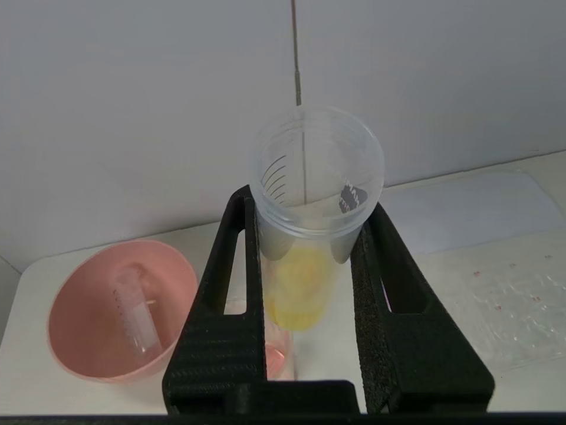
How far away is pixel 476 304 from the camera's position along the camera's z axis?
0.41 metres

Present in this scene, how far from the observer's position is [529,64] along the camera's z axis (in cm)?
42.7

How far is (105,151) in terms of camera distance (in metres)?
0.40

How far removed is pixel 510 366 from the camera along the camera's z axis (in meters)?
0.38

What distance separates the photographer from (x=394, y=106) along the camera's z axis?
43.3cm

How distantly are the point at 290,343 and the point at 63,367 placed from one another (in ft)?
0.71

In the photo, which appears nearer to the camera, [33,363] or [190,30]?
[190,30]

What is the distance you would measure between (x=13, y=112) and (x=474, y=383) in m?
0.41

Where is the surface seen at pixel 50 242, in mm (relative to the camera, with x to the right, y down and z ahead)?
(-299, 39, 479)

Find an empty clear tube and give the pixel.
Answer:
(135, 309)

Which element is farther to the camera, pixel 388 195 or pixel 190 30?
pixel 388 195

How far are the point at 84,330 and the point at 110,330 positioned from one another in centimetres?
2.9

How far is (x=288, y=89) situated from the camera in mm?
389

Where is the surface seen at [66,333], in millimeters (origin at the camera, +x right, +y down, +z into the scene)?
(-218, 122, 375)

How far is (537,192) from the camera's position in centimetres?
50.7

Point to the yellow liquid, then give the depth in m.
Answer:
(301,287), 0.126 m

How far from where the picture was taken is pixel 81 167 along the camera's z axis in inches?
15.90

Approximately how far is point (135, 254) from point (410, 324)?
0.40 m
